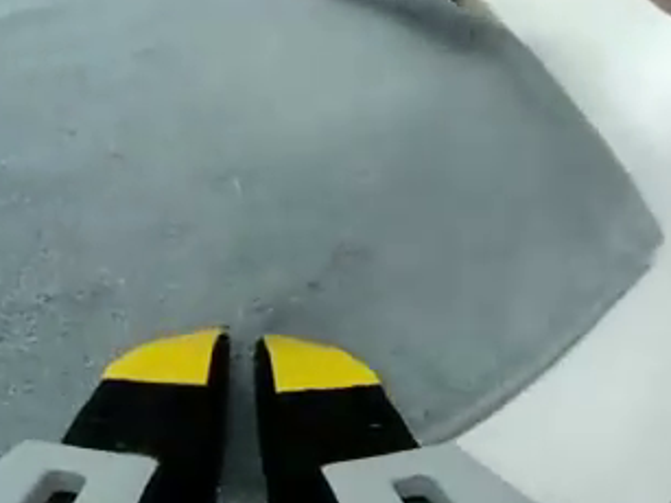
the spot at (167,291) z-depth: 125 mm
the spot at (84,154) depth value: 135 mm
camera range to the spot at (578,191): 193 mm
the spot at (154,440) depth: 73 mm
